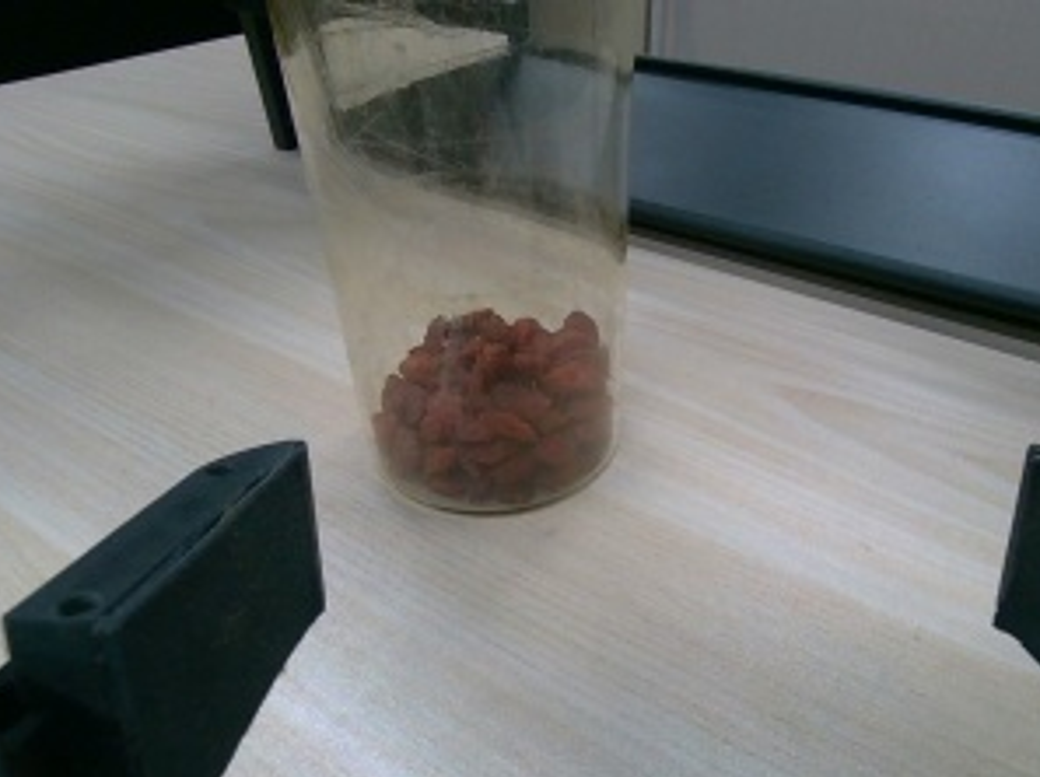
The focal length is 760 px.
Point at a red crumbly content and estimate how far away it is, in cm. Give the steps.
Position in the image: (491, 425)
Edges: (383, 406), (611, 406)
Apparent span = 611 − 383 = 228 px
Actual span ≈ 5.2 cm
Depth = focal length × actual span / apparent span = 760 × 5.2 / 228 = 17.3 cm
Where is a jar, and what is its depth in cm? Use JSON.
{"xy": [460, 96], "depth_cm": 12.7}
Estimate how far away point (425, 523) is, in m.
0.178
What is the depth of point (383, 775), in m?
0.130
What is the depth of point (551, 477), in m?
0.177
